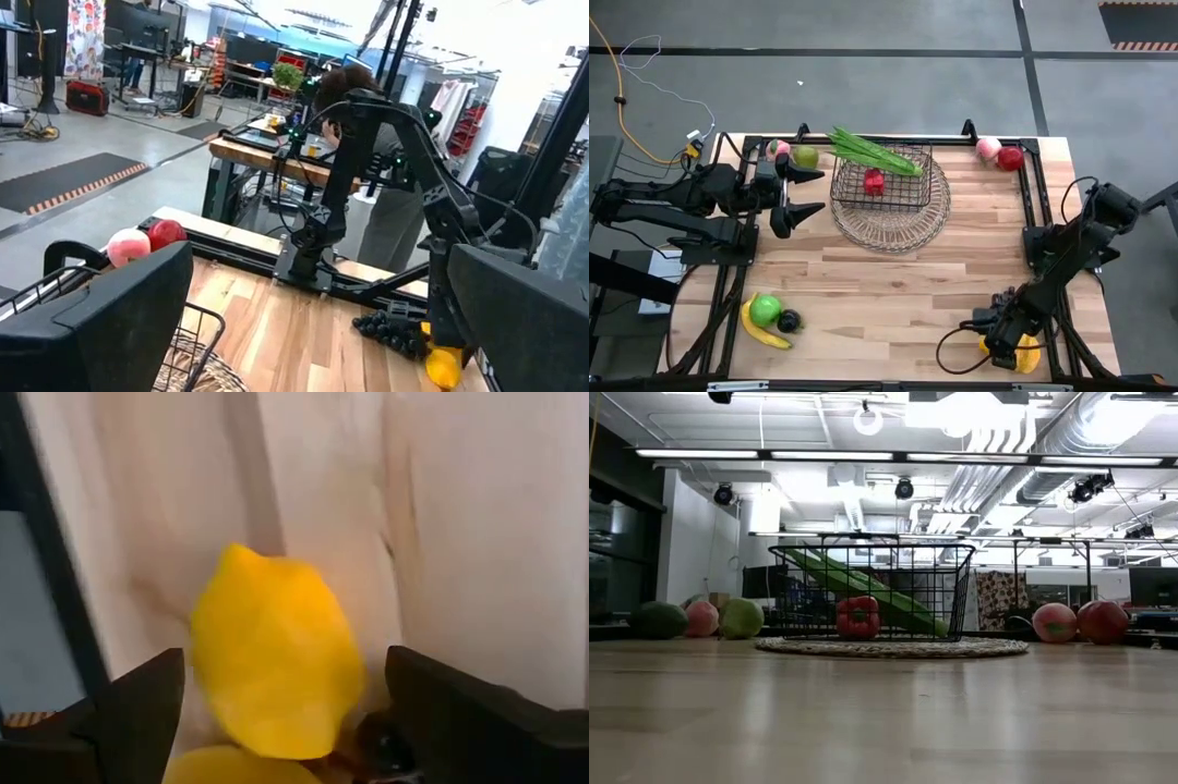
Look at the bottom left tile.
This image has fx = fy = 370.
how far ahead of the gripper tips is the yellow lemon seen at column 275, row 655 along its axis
About 0.5 centimetres, forward only.

